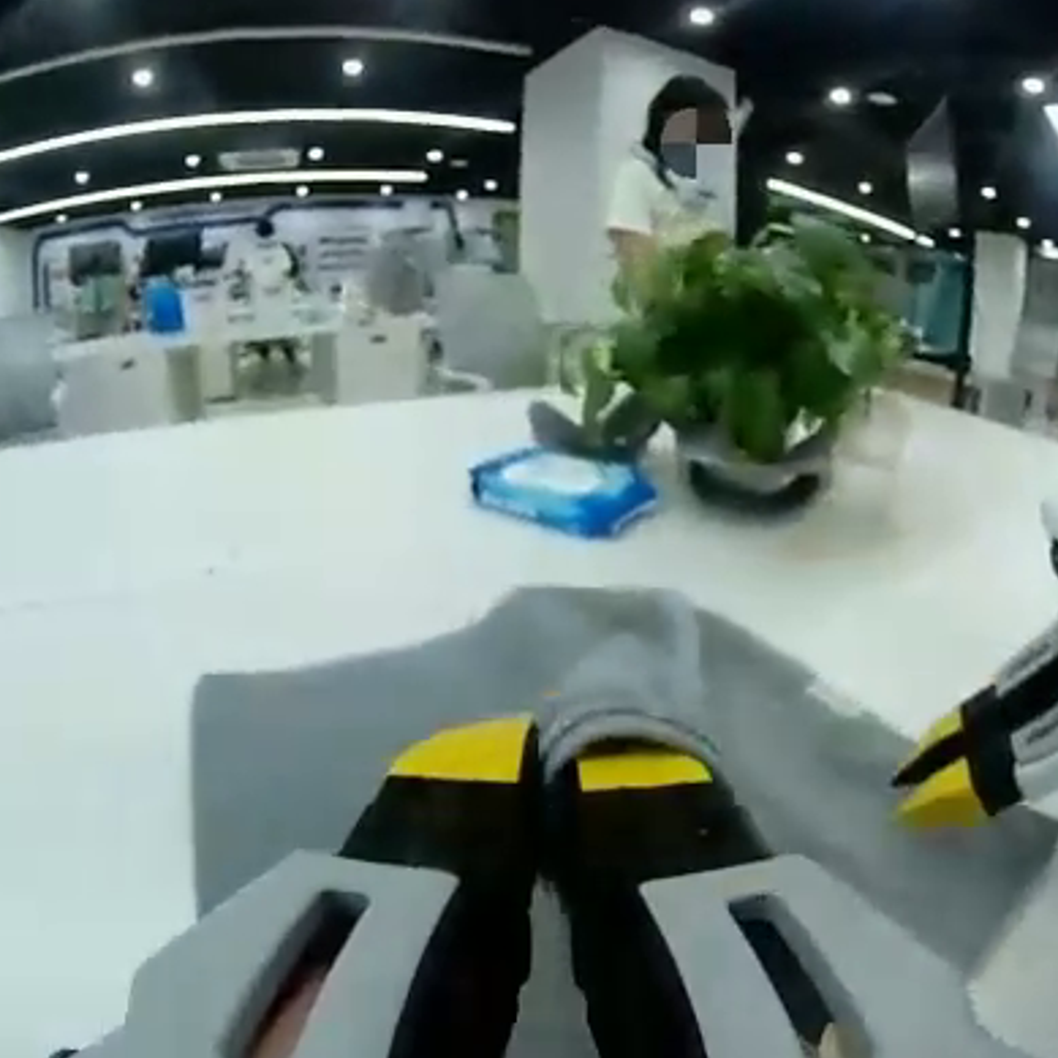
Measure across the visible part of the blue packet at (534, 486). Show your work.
True span ≈ 18.7 cm
Opposite edges: (470, 474), (652, 509)
Span in pixels = √((652 − 470)² + (509 − 474)²) = 185 px
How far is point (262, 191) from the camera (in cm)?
489.1
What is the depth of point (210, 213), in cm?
474.2
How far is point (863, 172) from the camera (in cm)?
404.5
